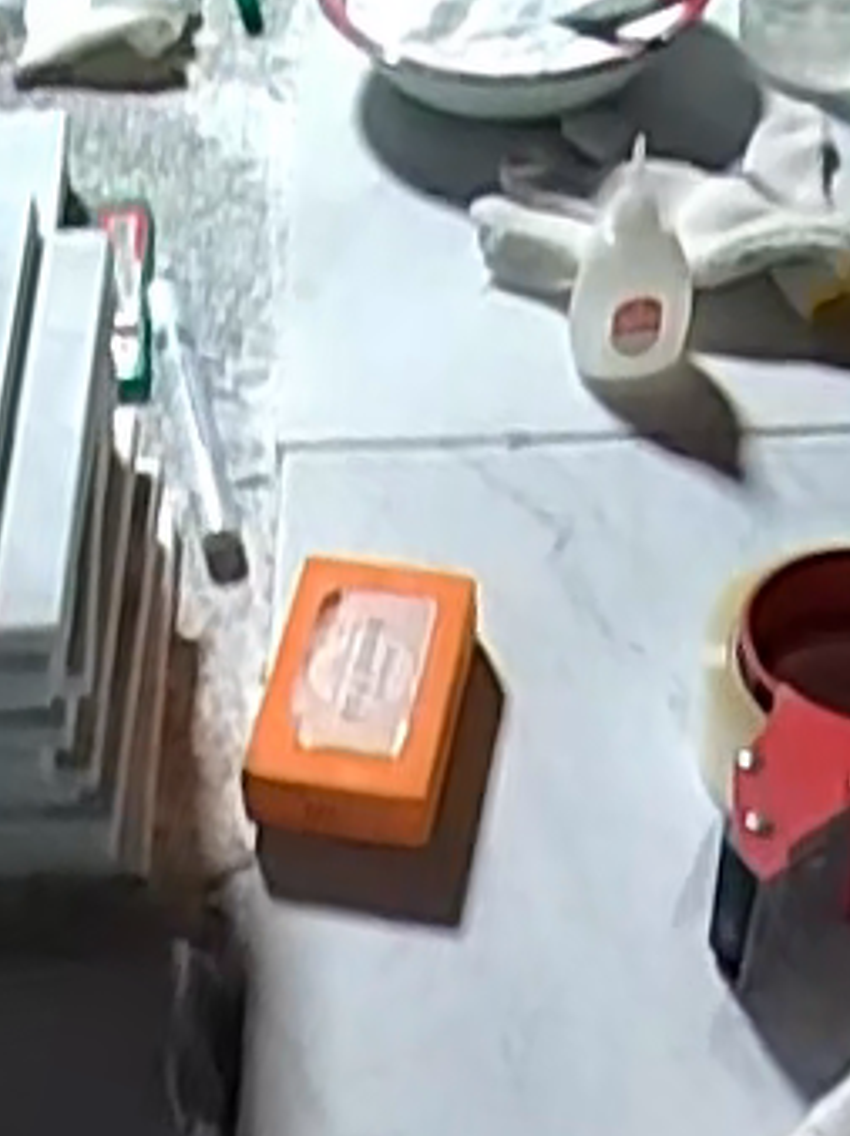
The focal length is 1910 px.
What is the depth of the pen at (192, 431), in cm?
73.4
